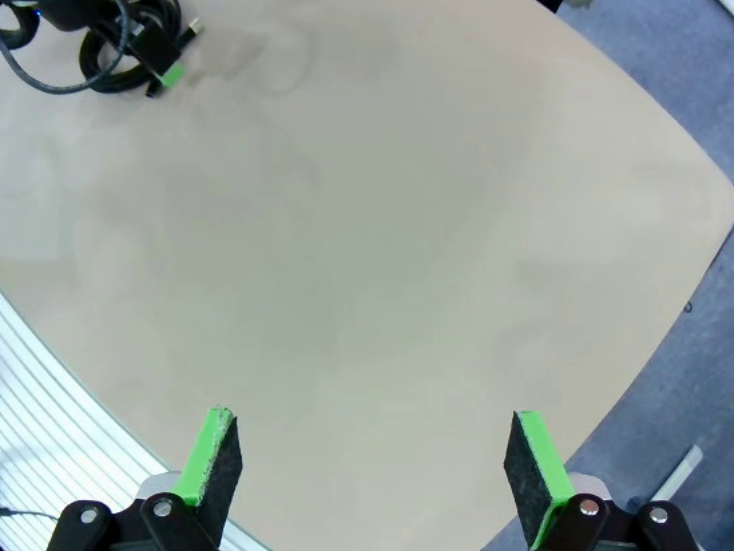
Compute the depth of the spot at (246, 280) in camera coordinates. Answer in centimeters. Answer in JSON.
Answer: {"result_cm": 43.6}
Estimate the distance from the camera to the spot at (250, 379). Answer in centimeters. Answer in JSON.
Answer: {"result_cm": 43.8}
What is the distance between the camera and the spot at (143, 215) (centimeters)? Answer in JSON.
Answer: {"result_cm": 44.2}
